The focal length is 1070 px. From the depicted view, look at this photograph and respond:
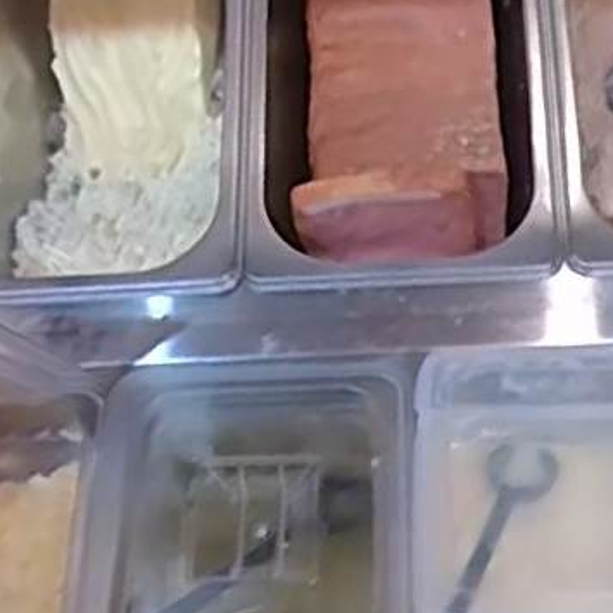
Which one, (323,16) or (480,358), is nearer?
(480,358)

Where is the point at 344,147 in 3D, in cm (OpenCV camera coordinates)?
(2.2, -8.6, 60.6)

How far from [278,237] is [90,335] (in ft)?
0.366

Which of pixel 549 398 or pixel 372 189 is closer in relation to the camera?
pixel 549 398

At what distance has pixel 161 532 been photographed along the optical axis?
1.809 ft

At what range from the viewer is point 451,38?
0.634 meters

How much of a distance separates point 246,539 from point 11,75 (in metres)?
0.338

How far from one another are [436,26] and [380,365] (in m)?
0.209

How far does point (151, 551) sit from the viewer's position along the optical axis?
1.769 ft

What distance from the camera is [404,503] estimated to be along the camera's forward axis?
49.9 cm

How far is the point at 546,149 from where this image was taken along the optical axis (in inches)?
23.23

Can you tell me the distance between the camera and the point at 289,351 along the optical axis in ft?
1.862

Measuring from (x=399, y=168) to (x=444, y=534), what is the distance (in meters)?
0.209

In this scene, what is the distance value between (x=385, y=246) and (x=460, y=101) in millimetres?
90

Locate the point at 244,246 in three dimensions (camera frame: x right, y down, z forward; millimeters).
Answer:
(-32, -31, 584)

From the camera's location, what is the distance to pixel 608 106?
0.670 meters

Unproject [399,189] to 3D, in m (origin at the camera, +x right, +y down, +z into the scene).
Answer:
(0.051, -0.063, 0.591)

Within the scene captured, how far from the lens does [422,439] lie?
51.5 centimetres

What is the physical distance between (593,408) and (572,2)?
29.9 centimetres

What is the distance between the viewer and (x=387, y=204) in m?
0.600

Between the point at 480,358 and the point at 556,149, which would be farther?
the point at 556,149

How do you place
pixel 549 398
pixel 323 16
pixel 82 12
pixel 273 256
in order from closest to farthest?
pixel 549 398, pixel 273 256, pixel 323 16, pixel 82 12

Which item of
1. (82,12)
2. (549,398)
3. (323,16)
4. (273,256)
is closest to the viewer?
(549,398)
